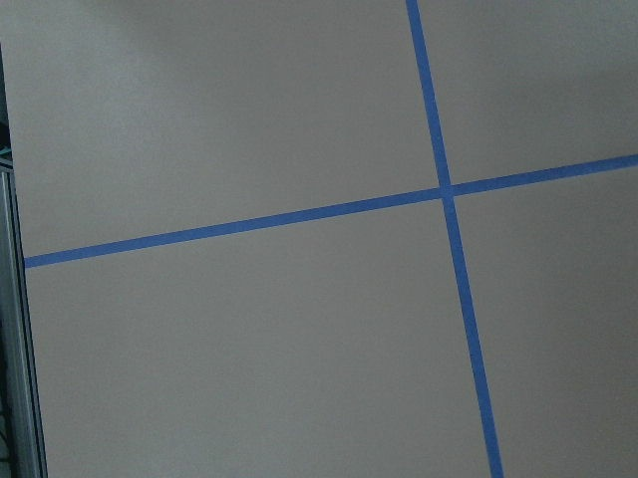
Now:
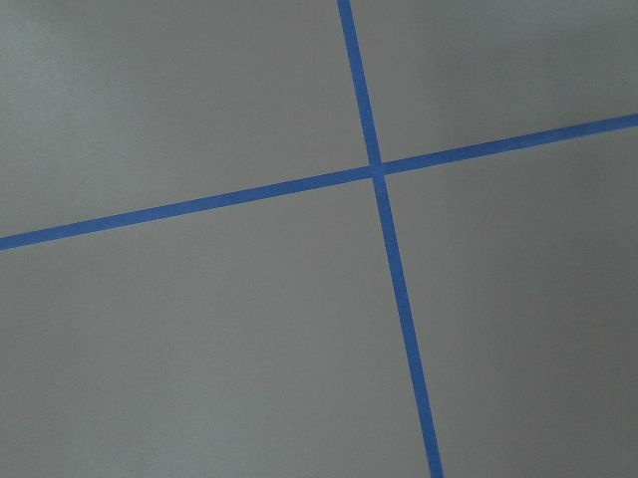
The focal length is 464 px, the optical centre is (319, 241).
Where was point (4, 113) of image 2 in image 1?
[113, 134]
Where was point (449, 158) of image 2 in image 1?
[514, 182]
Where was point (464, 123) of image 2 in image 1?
[529, 150]
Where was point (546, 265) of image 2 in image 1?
[606, 284]
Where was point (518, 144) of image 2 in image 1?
[581, 170]
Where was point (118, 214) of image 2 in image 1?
[210, 226]
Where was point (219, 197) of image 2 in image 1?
[301, 213]
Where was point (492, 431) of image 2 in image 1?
[552, 439]
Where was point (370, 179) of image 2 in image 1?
[440, 200]
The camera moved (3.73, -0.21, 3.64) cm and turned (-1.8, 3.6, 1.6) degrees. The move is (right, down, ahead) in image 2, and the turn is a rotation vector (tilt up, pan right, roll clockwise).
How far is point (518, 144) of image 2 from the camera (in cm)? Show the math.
Match in image 1: (581, 170)
Lens distortion: small
With the camera's turn undone = (581, 170) rotated by (1.8, -3.6, -1.6) degrees = (543, 151)
Parallax in x = 543 - 518 = 25 px
Pixels from centre = 543 - 319 = 224 px
Depth = (focal length * move right - pixels from centre * move ahead) / parallax = (464 * 3.73 - 224 * 3.64) / 25 = (1730.72 - 815.36) / 25 = 915.36 / 25 = 36.6 cm
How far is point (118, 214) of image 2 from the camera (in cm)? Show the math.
Match in image 1: (210, 226)
Lens distortion: small
With the camera's turn undone = (210, 226) rotated by (1.8, -3.6, -1.6) degrees = (178, 215)
Parallax in x = 178 - 118 = 60 px
Pixels from centre = 178 - 319 = -141 px
Depth = (focal length * move right - pixels from centre * move ahead) / parallax = (464 * 3.73 - (-141) * 3.64) / 60 = (1730.72 - (-513.24)) / 60 = 2243.96 / 60 = 37.4 cm
